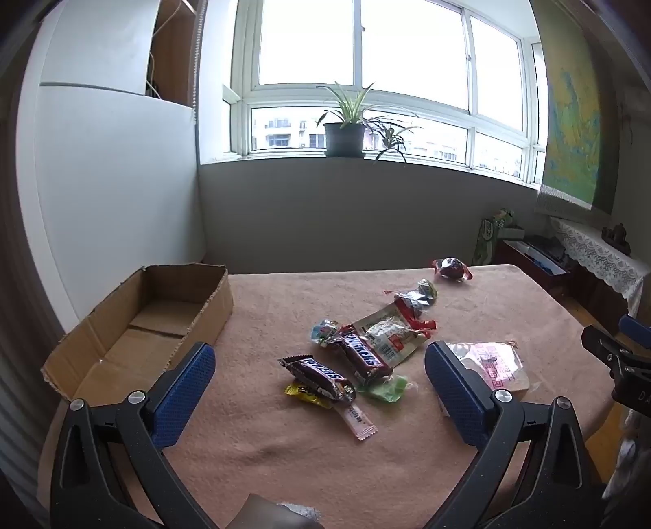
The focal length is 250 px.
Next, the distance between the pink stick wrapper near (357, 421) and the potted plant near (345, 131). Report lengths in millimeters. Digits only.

795

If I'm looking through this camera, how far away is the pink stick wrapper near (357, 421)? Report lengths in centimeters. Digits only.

19

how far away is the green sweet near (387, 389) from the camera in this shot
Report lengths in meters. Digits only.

0.22

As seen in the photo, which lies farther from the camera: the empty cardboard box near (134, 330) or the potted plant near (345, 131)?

potted plant

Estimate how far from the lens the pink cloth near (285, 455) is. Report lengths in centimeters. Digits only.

16

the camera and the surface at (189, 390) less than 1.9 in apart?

No.

